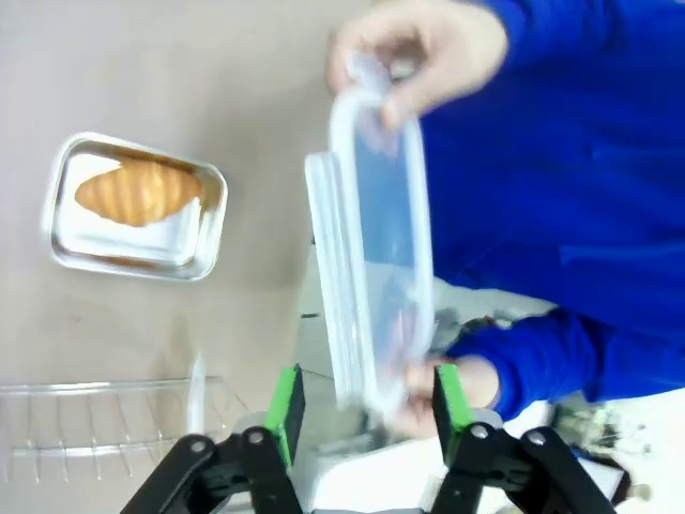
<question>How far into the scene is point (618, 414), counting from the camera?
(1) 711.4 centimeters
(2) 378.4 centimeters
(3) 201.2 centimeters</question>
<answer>(2)</answer>
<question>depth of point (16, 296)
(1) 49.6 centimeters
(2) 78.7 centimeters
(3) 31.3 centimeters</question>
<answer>(3)</answer>
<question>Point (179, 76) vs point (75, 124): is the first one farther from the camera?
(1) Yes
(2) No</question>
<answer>(1)</answer>
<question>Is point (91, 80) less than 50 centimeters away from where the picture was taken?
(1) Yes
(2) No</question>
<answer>(1)</answer>
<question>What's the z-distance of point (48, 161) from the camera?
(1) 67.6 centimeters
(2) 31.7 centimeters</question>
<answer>(2)</answer>
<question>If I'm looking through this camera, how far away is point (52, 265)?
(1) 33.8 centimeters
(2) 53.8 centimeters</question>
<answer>(1)</answer>
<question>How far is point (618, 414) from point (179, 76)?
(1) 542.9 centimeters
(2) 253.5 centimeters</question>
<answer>(1)</answer>
